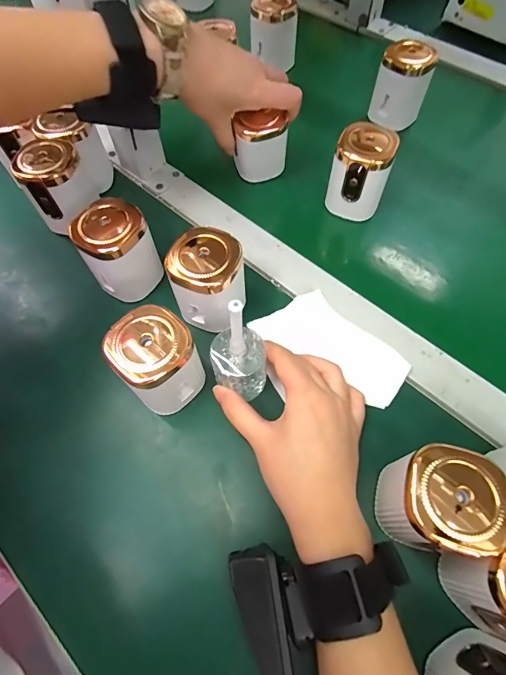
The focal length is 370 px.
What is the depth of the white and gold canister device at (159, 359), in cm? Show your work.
Endpoints: (121, 317), (195, 397)
Actual size ≈ 8.1 cm
Size in pixels = √((195 - 121)² + (397 - 317)²) = 109 px
Depth = focal length × actual size / size in pixels = 370 × 8.1 / 109 = 27.5 cm
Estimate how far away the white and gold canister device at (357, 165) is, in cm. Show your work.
Endpoints: (374, 124), (343, 219)
Actual size ≈ 9.9 cm
Size in pixels = √((374 - 343)² + (219 - 124)²) = 100 px
Depth = focal length × actual size / size in pixels = 370 × 9.9 / 100 = 36.6 cm
